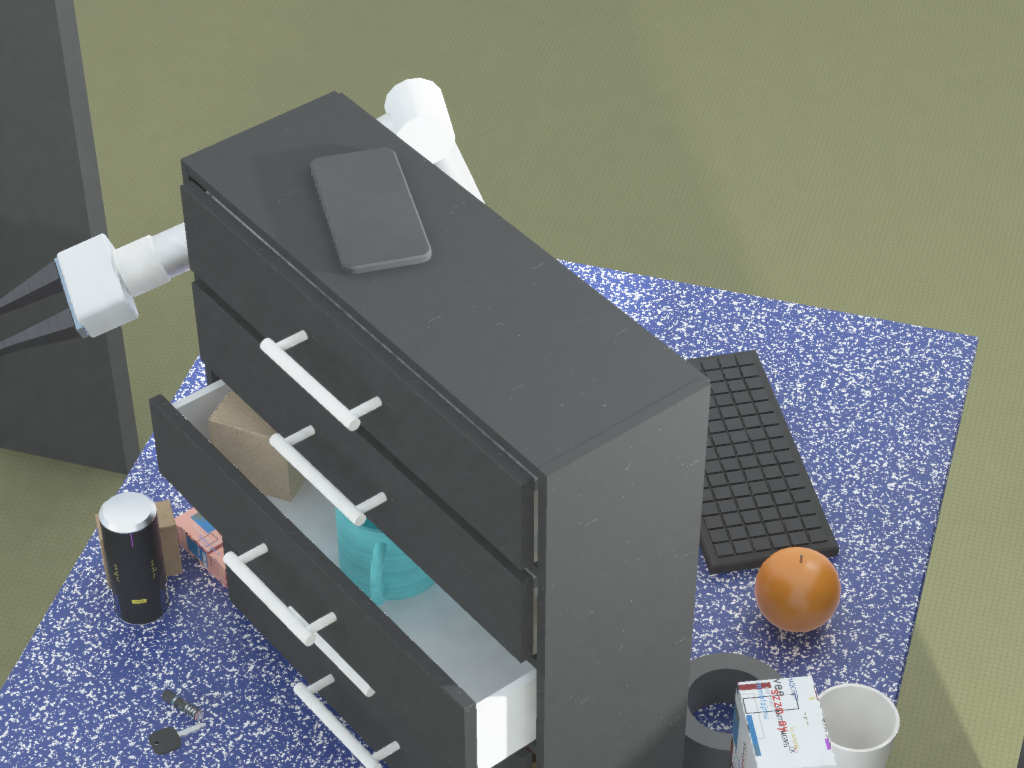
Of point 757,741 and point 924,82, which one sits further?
point 924,82

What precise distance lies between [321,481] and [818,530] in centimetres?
64.2

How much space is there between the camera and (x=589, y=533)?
174.6cm

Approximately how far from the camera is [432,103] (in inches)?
84.83

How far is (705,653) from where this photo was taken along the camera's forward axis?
2.241m

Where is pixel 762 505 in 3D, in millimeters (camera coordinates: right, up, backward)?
(249, -121, -2363)

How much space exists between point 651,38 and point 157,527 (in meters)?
2.513

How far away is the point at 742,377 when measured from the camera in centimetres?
250.9

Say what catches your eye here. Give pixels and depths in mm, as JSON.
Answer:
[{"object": "battery", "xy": [182, 705], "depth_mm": 2183}, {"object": "keyboard", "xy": [753, 473], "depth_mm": 2397}]

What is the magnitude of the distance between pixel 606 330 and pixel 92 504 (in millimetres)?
1950

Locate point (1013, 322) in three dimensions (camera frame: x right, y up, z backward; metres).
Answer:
(0.824, 0.101, -3.901)

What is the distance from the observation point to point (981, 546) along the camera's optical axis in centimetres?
352.3

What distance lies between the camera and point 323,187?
1906 mm

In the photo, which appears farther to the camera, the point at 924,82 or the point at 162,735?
the point at 924,82

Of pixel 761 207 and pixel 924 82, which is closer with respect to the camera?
pixel 761 207

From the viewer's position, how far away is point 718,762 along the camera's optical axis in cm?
210.7

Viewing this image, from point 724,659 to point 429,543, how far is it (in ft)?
1.418

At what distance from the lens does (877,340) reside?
2.574 meters
